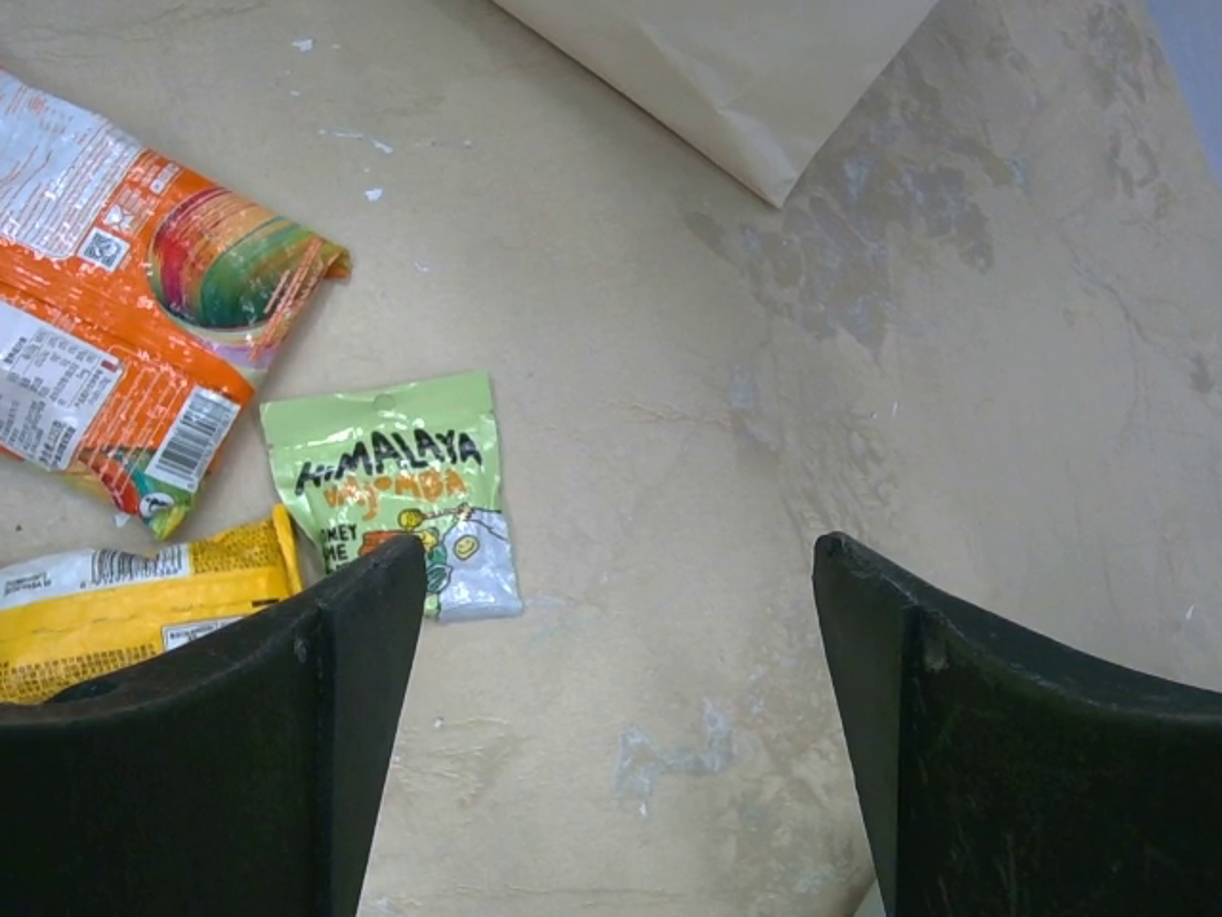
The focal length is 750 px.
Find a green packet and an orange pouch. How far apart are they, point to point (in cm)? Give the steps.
Green packet: pixel (371, 467), depth ≈ 29.7 cm
Orange pouch: pixel (155, 287), depth ≈ 26.2 cm
Difference in the image plane ≈ 9.1 cm
Depth difference = 29.7 − 26.2 = 3.5 cm
Distance = √(difference in the image plane² + depth difference²) = √(9.1² + 3.5²) = 9.7 cm
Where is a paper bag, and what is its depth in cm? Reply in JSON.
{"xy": [753, 81], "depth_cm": 30.9}
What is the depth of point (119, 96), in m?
0.300
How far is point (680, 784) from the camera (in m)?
0.325
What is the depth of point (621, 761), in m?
0.319
